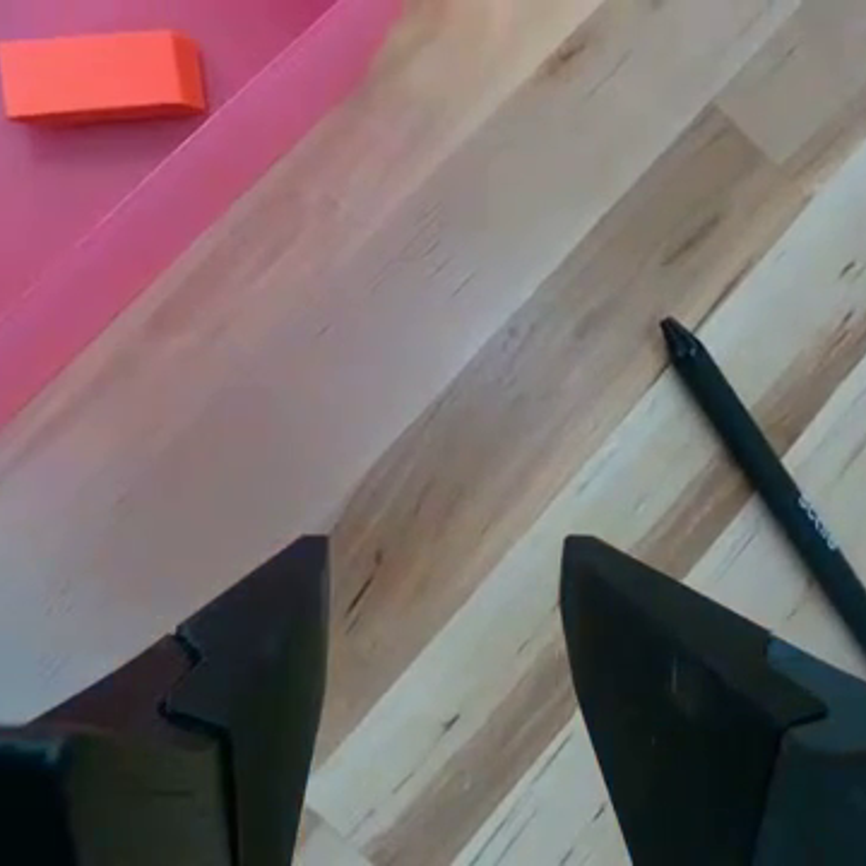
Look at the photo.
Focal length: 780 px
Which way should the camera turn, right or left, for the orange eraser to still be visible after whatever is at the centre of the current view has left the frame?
left
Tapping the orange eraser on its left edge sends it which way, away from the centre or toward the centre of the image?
toward the centre
